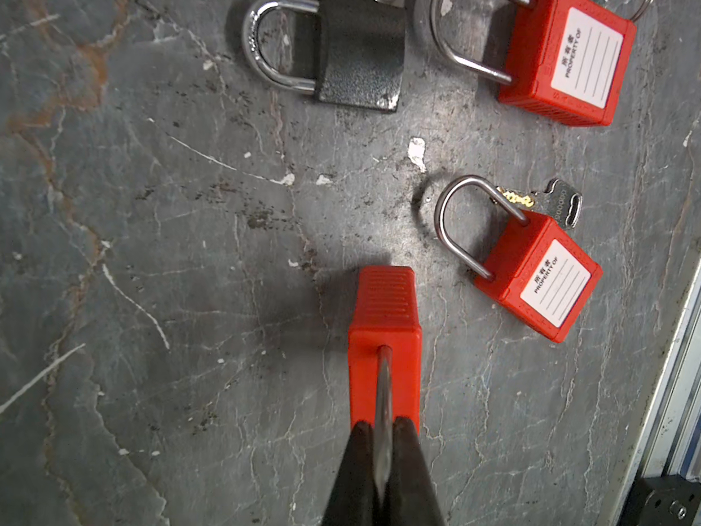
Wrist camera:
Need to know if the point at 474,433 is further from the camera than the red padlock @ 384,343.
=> Yes
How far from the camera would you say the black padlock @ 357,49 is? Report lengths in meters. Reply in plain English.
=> The black padlock @ 357,49 appears at a camera distance of 0.12 meters.
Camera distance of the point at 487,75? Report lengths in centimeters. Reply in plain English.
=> The point at 487,75 sits 13 centimeters from the camera.
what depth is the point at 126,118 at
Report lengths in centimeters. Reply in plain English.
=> The point at 126,118 sits 11 centimeters from the camera.
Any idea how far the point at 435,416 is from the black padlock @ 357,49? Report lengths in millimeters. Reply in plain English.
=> The point at 435,416 and the black padlock @ 357,49 sit about 150 millimeters from each other.
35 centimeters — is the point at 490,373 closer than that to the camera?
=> Yes
